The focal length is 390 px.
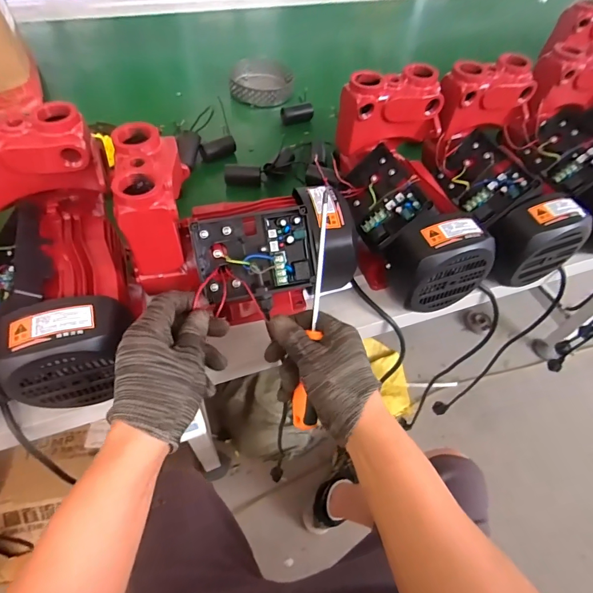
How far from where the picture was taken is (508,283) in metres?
0.51

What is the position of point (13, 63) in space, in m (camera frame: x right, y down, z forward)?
(-0.466, -0.385, 0.643)

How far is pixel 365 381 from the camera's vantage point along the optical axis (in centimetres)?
36.1

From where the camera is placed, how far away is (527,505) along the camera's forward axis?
101.5 cm

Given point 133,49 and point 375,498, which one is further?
point 133,49

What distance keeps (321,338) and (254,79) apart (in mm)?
672

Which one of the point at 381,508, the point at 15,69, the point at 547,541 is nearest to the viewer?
the point at 381,508

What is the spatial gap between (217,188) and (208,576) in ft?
1.88

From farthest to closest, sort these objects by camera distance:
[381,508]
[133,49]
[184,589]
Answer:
[133,49]
[184,589]
[381,508]

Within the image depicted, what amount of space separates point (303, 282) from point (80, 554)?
29.5 centimetres

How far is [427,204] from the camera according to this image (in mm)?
432

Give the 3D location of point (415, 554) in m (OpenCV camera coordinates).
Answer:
(0.098, 0.213, 0.322)

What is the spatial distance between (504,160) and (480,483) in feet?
1.61

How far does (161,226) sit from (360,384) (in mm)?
228

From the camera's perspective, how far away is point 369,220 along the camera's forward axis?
477mm

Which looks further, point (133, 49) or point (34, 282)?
point (133, 49)

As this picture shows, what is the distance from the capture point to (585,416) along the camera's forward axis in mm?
1271

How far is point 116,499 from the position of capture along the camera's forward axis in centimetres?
27.8

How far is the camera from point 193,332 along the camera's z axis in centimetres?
35.2

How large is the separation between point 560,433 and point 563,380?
177 mm

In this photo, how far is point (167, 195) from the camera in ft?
1.09

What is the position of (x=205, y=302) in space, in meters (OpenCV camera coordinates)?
(-0.091, 0.006, 0.391)

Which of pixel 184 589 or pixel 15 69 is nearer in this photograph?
pixel 184 589
